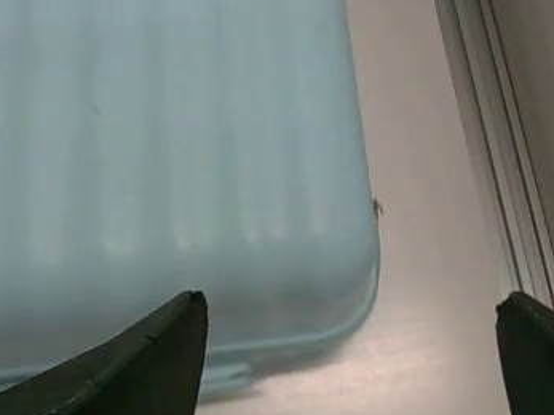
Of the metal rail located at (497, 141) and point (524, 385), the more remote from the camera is the metal rail located at (497, 141).
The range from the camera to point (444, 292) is 51.2 cm.
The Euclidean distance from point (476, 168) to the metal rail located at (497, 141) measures 3.5 cm.
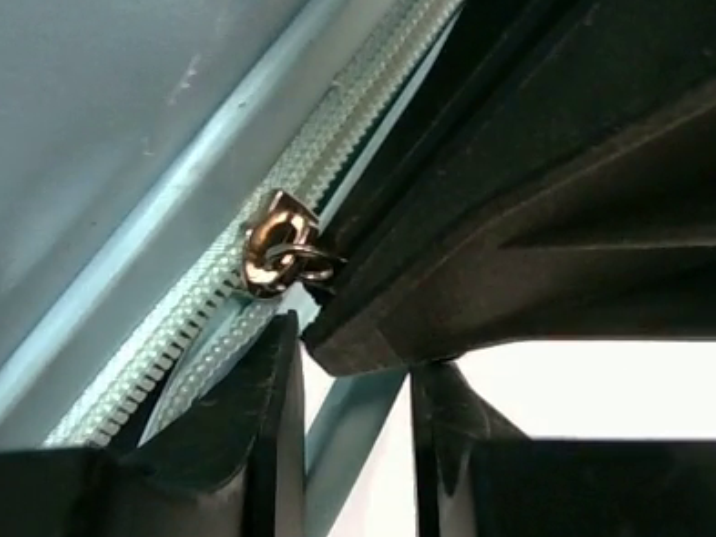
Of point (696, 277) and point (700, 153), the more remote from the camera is point (696, 277).
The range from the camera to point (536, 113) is 6.6 cm.
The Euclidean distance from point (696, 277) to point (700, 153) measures 2.9 cm.
